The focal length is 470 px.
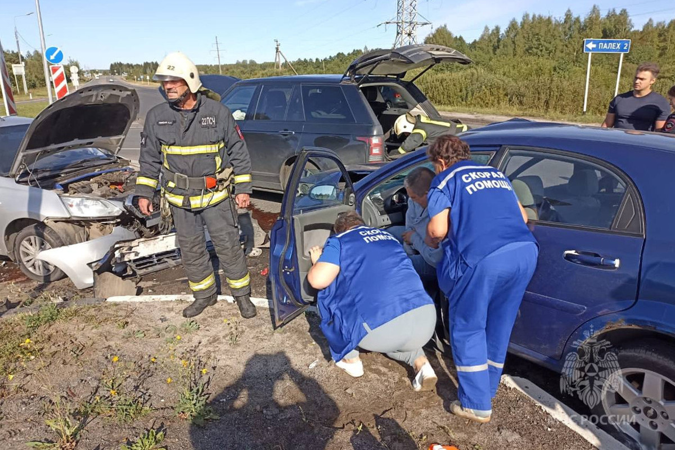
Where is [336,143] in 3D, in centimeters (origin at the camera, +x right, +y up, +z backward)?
(-2, 104, -604)

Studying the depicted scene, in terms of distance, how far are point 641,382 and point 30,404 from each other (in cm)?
332

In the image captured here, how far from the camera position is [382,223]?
3.79m

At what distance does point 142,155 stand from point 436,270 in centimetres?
240

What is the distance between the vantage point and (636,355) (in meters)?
2.24

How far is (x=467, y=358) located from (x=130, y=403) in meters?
1.92

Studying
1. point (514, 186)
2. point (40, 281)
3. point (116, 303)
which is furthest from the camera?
point (40, 281)

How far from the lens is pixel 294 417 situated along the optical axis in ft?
8.86

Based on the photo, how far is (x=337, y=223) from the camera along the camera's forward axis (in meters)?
2.92

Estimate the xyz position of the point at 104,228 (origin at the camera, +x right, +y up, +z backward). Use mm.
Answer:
(-2389, -37, -4852)

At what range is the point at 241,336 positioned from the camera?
3562 mm

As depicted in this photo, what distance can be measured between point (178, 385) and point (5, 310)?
2374 mm

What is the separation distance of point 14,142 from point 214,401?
4260mm

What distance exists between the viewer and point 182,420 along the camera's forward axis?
8.76 feet

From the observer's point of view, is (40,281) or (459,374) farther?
(40,281)

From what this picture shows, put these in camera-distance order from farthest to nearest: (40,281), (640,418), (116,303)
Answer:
(40,281) > (116,303) > (640,418)

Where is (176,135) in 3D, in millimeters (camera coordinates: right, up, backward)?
(-1188, 664, -3502)

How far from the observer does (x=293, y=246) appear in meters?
3.24

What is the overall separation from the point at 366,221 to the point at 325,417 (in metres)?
1.60

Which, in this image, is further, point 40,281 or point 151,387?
point 40,281

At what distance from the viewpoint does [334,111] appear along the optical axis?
6.15 m

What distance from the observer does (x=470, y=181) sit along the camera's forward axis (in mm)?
2418
